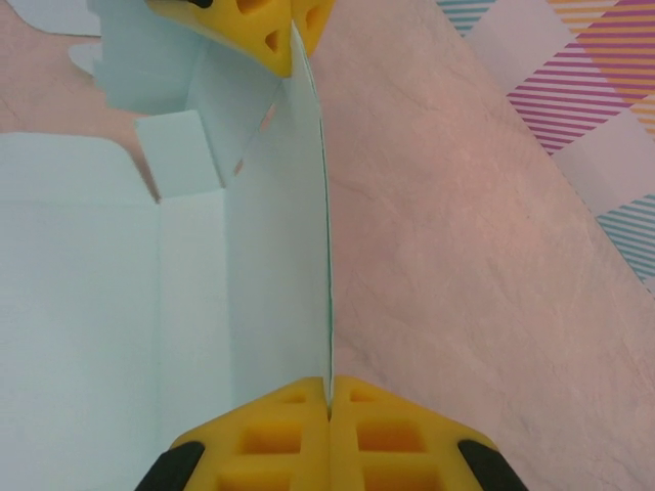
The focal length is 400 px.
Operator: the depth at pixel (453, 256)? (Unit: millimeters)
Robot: Its depth is about 333 millimeters.
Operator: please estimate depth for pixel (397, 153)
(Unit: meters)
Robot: Roughly 0.348 meters from the viewpoint.
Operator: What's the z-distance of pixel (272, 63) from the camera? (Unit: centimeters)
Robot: Somewhere near 10.8 centimeters.
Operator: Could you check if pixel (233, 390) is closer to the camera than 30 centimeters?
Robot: yes
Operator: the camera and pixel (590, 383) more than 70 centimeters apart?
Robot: no
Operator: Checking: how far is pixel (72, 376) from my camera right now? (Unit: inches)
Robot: 7.8 inches.
